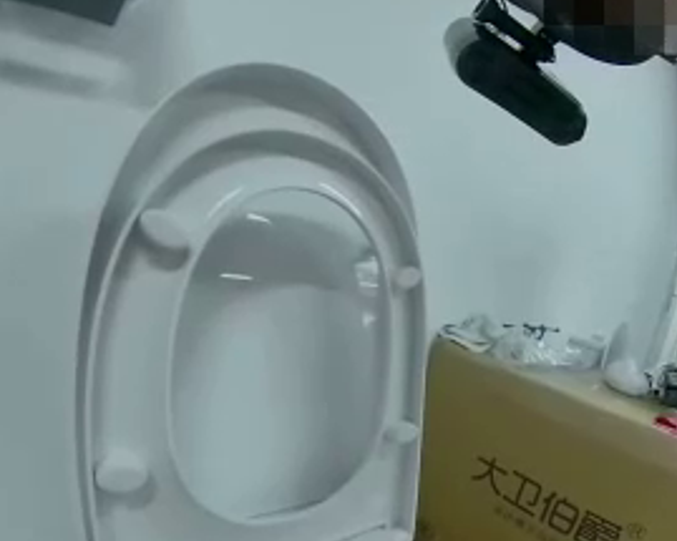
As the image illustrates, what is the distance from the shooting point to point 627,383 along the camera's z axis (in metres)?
0.85

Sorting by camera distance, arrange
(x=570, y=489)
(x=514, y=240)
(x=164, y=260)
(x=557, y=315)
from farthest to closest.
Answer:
(x=557, y=315) > (x=514, y=240) > (x=570, y=489) > (x=164, y=260)

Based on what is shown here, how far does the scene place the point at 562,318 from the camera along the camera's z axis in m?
1.23

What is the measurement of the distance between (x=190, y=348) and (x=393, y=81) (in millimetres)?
585

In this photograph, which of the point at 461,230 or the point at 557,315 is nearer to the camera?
the point at 461,230

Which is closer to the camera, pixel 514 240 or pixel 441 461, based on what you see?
pixel 441 461

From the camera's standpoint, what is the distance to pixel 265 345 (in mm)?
433

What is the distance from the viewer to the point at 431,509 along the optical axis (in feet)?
2.71

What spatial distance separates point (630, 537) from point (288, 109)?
89.6cm

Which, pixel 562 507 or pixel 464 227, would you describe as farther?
pixel 464 227

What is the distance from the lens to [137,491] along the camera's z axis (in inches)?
11.87

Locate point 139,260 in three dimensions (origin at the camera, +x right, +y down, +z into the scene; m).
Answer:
(-0.161, -0.013, 0.320)

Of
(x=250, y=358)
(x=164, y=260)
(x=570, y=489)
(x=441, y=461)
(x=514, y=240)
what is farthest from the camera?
(x=514, y=240)

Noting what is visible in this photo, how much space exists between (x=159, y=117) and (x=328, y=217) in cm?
19.6

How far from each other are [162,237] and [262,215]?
120 millimetres

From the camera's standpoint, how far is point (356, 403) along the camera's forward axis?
454 mm

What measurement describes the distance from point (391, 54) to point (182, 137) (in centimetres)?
46.7

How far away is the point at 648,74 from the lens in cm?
130.9

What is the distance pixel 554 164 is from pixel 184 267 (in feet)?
3.60

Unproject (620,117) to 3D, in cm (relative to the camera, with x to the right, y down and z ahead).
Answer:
(103.7, -68.2, 123.1)

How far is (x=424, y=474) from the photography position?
2.847 feet

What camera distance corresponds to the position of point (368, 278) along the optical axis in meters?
0.47

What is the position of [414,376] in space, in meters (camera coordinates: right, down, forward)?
(0.094, 0.136, 0.476)
